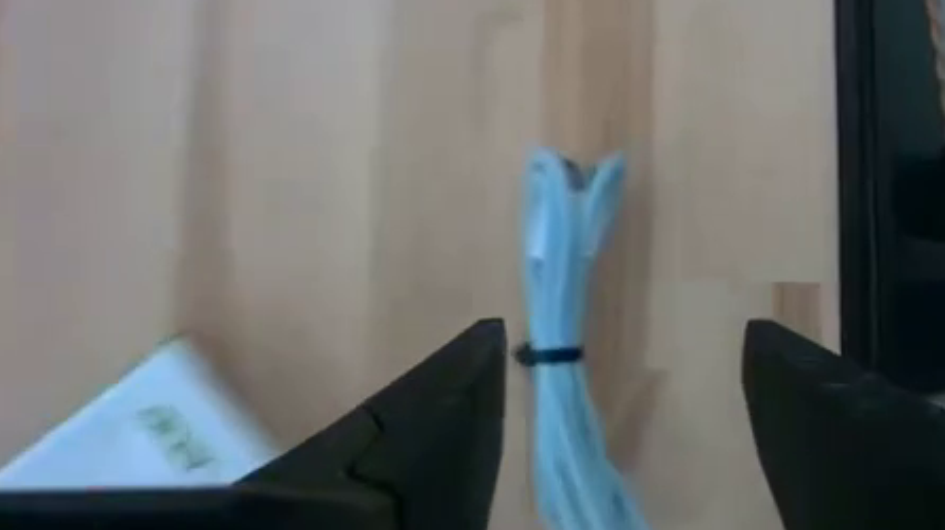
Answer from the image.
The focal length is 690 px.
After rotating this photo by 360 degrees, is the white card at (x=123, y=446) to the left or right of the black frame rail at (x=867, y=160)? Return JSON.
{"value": "left"}
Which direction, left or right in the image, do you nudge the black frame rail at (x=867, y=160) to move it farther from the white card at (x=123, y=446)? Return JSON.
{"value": "right"}
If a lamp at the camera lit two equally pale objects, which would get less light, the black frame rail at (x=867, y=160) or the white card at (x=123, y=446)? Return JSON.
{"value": "the black frame rail"}
